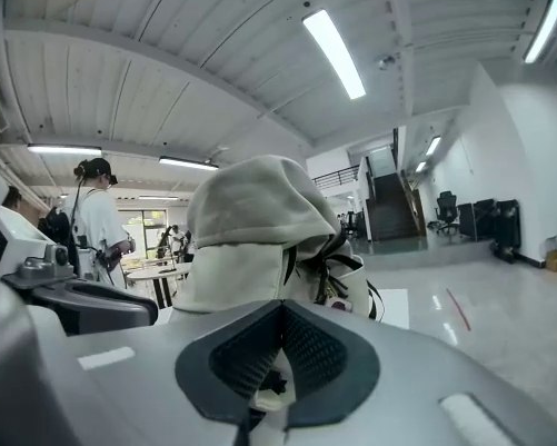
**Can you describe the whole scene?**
A wide-angle view looks past a grey gripper with dark, textured jaws at a pale, soft bag-like item. Behind it is a bright, open room with a white ceiling, strip lights and a shiny floor. A person in a cap stands on the left near a table, while a staircase and an office chair are on the right.

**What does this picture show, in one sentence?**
A gripper's dark jaws point toward a pale fabric bag in a large white indoor workspace, with a person standing to the left.

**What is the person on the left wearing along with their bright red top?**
The person's top is white, not red, and they are also wearing a dark cap.

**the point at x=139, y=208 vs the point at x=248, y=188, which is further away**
The point at x=139, y=208.

